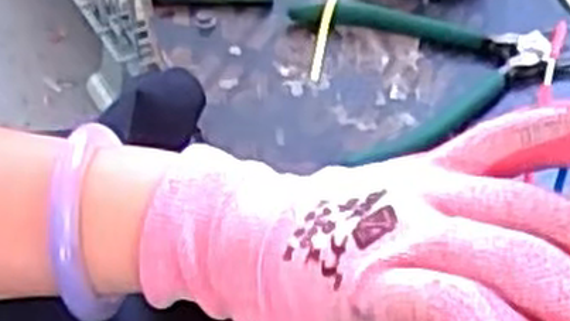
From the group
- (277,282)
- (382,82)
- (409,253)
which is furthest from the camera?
(382,82)

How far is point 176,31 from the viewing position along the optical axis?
55.6 centimetres

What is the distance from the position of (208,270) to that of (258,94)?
0.642 ft

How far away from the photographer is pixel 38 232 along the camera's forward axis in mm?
351

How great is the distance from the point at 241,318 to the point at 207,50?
0.240m

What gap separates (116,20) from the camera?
1.238 m

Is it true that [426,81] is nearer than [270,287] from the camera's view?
No

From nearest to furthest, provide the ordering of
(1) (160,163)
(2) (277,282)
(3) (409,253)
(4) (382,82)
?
(3) (409,253) → (2) (277,282) → (1) (160,163) → (4) (382,82)

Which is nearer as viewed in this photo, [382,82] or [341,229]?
[341,229]

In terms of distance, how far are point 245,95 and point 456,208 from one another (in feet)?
0.807

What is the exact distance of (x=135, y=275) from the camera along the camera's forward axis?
1.164 feet

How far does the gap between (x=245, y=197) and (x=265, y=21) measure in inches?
9.13

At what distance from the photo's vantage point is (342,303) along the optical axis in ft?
0.956

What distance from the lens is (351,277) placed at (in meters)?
0.291

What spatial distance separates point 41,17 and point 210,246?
1211mm

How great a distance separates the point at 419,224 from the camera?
0.948 ft

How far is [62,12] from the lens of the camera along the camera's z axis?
4.843ft

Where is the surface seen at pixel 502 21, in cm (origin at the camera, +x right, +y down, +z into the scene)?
(11.8, -7.5, 55.3)

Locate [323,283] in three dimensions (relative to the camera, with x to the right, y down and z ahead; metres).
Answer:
(0.011, 0.035, 0.300)

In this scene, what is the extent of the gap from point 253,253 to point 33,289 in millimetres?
90

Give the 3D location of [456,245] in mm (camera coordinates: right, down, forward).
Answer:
(46, 23, 275)

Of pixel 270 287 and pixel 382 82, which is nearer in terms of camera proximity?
pixel 270 287

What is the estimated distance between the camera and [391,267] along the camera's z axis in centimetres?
28.1
